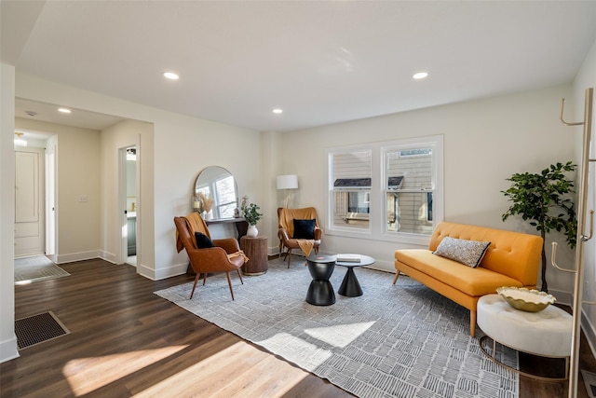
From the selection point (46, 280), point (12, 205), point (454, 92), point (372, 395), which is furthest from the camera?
point (46, 280)

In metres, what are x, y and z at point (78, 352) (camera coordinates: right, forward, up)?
(-1.79, 2.28, -1.25)

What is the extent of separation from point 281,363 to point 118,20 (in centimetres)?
279

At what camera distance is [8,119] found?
84.0 inches

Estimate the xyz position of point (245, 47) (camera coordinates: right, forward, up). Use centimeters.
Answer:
(-45, 238, 129)

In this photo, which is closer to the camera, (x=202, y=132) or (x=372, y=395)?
(x=372, y=395)

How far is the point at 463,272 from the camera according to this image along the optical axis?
278 centimetres

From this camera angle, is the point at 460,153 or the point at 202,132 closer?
the point at 460,153

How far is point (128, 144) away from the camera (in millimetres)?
4699

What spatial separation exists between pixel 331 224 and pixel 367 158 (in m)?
1.36

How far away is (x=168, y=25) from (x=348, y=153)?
3558 mm

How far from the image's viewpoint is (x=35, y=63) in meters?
2.70

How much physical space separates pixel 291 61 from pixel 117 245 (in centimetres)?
451

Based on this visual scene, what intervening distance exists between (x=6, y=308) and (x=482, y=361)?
368 cm

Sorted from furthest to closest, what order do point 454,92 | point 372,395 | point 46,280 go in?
point 46,280 > point 454,92 > point 372,395

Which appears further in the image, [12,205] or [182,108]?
[182,108]

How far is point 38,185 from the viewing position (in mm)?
5730

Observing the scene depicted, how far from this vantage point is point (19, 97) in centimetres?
289

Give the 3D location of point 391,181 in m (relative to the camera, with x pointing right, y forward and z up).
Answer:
(1.55, 4.63, 0.29)

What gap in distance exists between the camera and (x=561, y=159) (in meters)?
3.24

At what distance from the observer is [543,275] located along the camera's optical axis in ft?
10.0

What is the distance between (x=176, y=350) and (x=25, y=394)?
2.96ft

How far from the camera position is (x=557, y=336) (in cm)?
191
